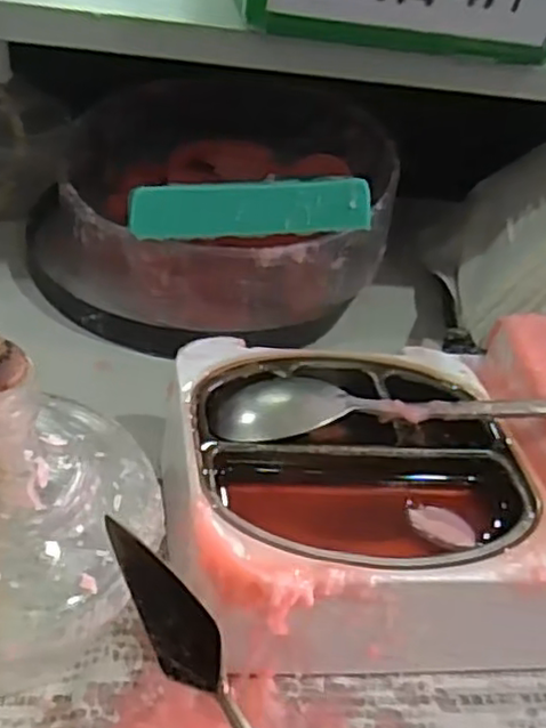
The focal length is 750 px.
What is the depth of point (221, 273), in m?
0.377
